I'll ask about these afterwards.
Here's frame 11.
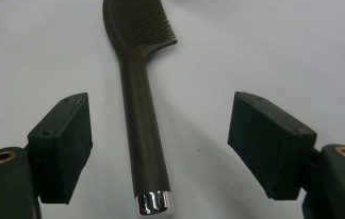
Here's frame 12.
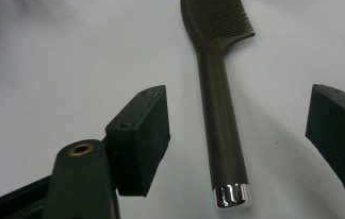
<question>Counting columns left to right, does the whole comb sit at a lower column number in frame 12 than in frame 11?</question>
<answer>no</answer>
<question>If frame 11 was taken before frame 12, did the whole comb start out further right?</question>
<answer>no</answer>
